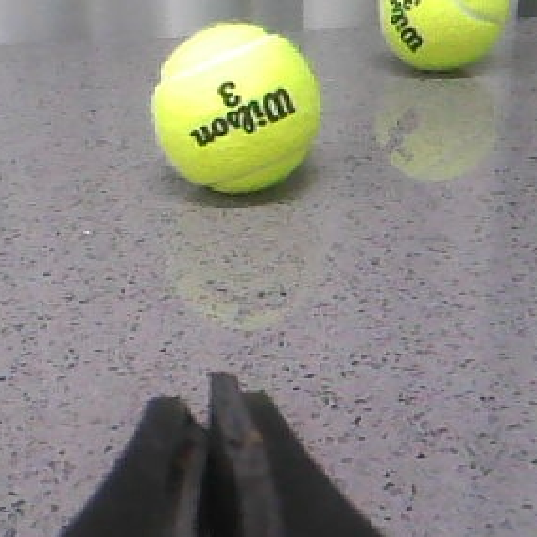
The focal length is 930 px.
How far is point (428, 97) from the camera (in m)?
0.48
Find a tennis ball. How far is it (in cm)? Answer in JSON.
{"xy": [237, 89], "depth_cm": 33.2}
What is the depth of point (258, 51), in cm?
33.6
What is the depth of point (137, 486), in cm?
8.9
